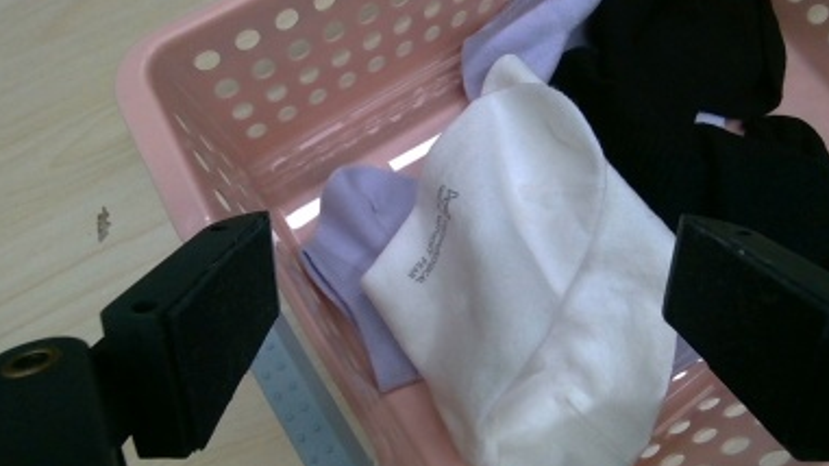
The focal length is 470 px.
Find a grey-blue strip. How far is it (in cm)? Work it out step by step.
Pixel: (303, 401)
Endpoints: (282, 426), (331, 397)
Apparent span = √((331 - 282)² + (426 - 397)²) = 57 px
Real span ≈ 1.3 cm
Distance from the camera = focal length · real span / apparent span = 470 · 1.3 / 57 = 10.7 cm
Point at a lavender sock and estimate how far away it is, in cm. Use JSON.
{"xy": [353, 223], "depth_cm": 20.2}
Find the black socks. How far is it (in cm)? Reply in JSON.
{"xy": [686, 107], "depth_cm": 21.1}
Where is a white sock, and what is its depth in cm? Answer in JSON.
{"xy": [523, 303], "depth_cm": 15.7}
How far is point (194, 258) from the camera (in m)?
0.079
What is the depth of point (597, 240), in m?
0.184
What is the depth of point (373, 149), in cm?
22.3
